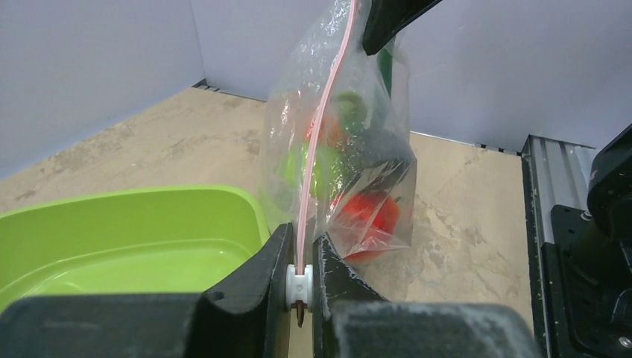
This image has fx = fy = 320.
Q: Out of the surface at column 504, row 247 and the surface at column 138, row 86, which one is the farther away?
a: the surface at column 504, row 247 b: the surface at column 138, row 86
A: b
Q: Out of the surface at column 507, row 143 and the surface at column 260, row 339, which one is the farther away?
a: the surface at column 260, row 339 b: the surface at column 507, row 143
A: b
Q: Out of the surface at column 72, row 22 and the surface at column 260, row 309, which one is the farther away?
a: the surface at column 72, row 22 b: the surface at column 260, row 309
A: a
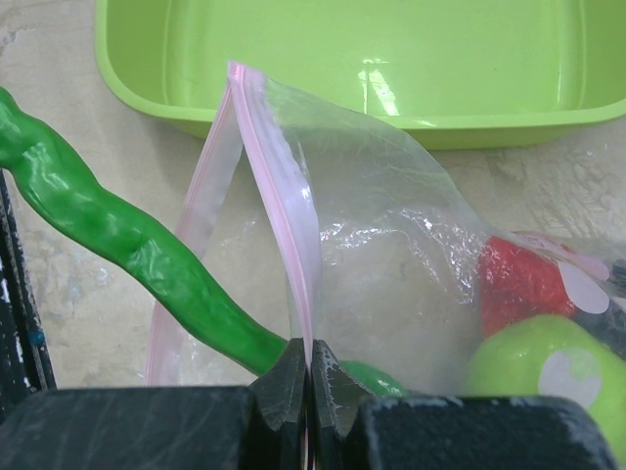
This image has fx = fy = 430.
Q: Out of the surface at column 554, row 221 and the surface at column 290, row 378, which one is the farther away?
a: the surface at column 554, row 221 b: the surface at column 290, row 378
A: a
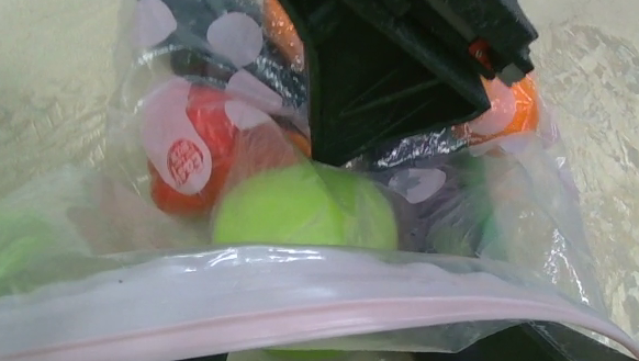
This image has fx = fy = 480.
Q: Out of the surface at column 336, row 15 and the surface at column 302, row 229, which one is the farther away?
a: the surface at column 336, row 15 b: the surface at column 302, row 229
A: b
